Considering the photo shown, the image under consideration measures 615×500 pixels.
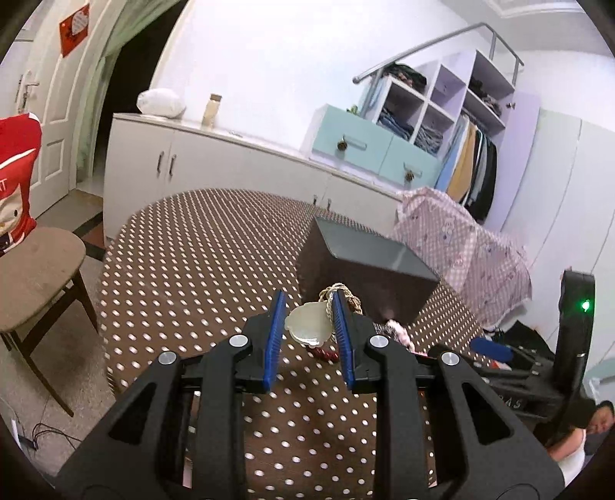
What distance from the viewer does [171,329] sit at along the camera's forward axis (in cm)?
14.1

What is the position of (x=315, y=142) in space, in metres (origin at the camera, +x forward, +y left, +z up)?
(1.061, -0.032, 0.446)

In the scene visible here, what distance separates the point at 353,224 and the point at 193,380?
0.524 m

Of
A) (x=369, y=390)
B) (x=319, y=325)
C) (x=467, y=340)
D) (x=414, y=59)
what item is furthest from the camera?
(x=414, y=59)

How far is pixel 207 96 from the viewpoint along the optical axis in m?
1.186

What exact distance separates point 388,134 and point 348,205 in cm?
42.9

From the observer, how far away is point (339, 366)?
17.0cm

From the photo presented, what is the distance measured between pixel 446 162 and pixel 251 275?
1.324m

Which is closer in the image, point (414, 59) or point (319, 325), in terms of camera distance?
point (319, 325)

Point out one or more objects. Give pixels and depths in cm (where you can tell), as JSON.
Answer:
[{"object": "beige cord", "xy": [353, 302]}, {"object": "wooden chair", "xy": [35, 277]}, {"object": "pale jade pendant", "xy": [309, 323], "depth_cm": 12.0}, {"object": "dark grey box", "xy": [365, 269], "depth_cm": 20.5}]

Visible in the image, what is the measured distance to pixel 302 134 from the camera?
1371 mm

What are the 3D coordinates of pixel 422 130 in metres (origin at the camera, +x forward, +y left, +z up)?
(1.144, -0.645, 0.610)

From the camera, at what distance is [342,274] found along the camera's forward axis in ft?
0.670

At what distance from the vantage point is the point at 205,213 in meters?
0.330

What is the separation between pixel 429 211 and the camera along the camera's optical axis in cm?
102.9

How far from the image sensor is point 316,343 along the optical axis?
0.113m

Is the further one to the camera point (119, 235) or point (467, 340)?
point (467, 340)

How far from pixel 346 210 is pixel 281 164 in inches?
14.94
